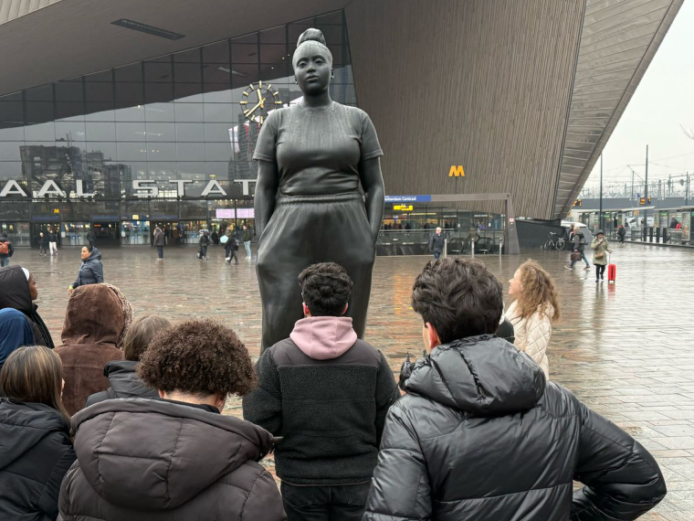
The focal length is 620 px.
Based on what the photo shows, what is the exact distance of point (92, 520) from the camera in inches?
65.5

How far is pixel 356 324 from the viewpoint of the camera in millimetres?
3864

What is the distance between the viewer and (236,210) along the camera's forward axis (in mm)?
39249

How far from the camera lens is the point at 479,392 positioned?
1.61 meters

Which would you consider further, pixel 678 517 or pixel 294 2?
pixel 294 2

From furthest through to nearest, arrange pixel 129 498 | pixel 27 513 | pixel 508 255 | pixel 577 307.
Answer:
pixel 508 255
pixel 577 307
pixel 27 513
pixel 129 498

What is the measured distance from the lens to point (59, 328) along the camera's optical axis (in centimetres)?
957

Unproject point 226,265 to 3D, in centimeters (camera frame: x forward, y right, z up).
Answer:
(2353, -462, -19)

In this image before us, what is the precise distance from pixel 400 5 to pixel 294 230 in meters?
29.9

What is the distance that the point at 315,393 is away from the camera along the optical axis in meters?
2.46

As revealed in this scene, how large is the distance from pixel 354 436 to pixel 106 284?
5.90ft

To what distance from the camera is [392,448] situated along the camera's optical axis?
1679mm

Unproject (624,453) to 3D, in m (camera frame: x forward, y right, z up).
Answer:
(1.76, 0.78, -0.54)

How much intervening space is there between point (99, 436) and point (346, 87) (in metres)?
37.3

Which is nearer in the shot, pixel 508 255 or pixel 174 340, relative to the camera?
pixel 174 340

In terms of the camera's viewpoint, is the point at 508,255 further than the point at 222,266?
Yes

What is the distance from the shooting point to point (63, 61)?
32.3 m

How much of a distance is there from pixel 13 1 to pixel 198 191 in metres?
17.1

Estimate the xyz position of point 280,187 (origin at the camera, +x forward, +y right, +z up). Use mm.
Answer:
(3886, -420, 460)

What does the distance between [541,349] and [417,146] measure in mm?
28289

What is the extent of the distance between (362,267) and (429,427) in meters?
2.18

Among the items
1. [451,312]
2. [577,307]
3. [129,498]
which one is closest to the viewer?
[129,498]

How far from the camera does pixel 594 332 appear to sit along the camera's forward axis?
31.0ft
